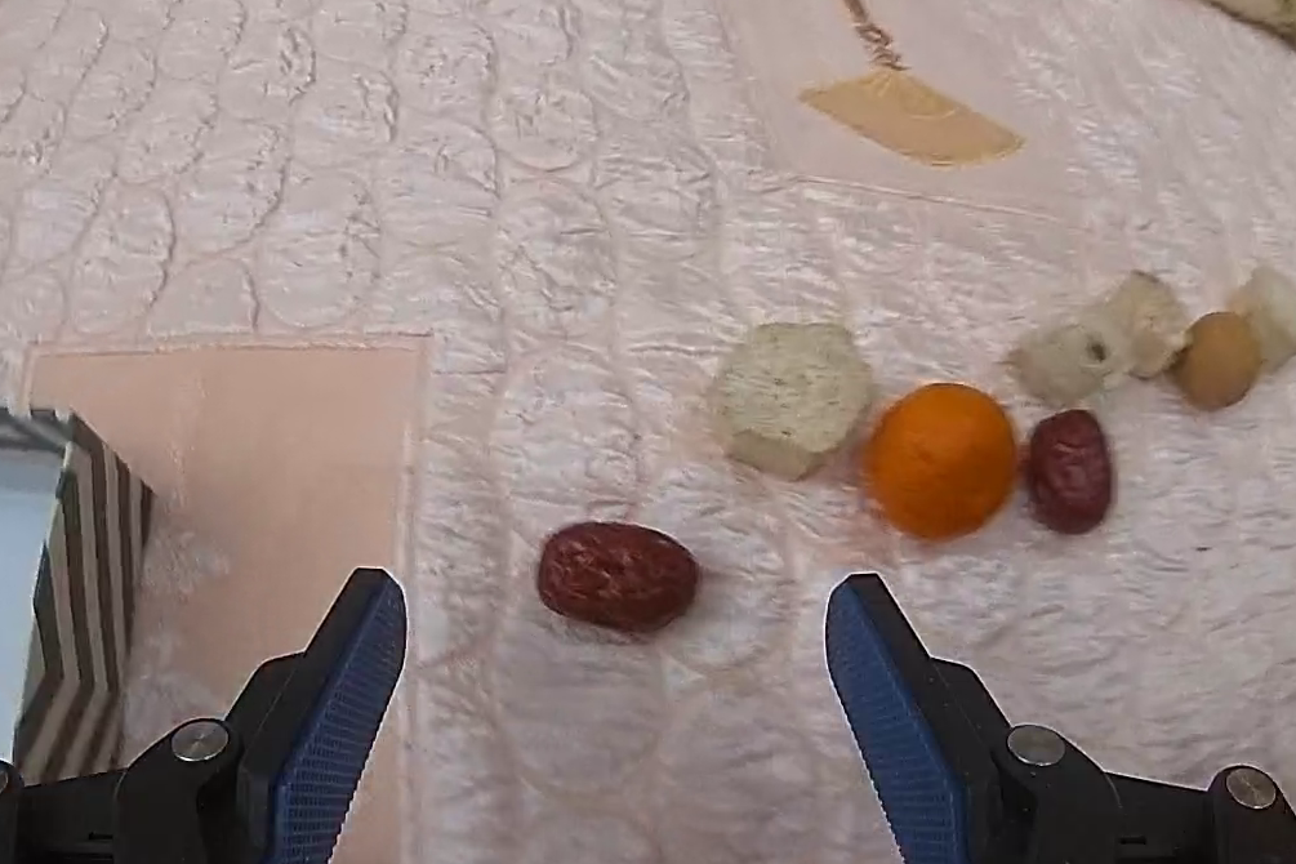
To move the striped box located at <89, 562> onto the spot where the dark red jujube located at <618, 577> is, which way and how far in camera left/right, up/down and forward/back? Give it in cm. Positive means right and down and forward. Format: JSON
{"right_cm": 9.3, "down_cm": 0.2, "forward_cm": 1.8}

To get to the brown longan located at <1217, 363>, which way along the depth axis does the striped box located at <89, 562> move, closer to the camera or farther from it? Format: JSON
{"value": "farther"}

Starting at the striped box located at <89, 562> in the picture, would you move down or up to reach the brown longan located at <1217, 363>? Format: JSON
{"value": "up"}

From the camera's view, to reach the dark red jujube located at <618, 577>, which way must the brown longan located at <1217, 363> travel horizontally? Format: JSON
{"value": "left"}

